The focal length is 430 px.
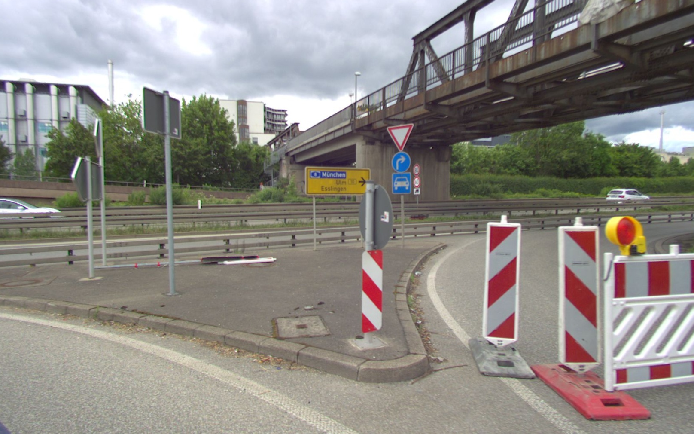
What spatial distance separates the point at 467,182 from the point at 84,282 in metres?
63.6

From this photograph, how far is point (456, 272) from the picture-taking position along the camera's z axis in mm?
9104

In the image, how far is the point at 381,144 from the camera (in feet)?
109

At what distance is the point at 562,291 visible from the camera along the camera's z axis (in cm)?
721

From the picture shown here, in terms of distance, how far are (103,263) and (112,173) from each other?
46135mm

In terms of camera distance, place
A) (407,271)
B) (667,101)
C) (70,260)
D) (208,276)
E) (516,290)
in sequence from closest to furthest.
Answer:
(516,290), (208,276), (407,271), (70,260), (667,101)

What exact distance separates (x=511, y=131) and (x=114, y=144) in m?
42.7

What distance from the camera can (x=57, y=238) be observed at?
15.0 m

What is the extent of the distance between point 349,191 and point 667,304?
7.62 meters

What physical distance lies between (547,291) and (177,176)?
4773 centimetres

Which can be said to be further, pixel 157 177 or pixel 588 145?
pixel 588 145

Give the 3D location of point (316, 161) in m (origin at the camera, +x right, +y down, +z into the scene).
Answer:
(-3.88, -6.86, 54.60)

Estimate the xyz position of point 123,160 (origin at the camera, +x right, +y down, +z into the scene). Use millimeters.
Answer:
(-26552, -6510, 49981)

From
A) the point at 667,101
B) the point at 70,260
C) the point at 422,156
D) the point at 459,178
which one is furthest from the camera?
the point at 459,178

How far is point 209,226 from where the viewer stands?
58.9ft

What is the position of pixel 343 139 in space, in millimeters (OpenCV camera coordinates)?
(-315, -6530, 37339)

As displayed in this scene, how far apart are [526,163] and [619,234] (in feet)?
208

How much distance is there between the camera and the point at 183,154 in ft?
164

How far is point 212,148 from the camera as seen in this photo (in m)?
54.4

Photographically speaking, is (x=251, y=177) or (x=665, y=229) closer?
(x=665, y=229)

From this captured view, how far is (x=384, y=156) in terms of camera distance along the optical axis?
109ft

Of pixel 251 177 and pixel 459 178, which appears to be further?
pixel 459 178

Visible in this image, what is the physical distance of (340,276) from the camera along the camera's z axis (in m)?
7.61
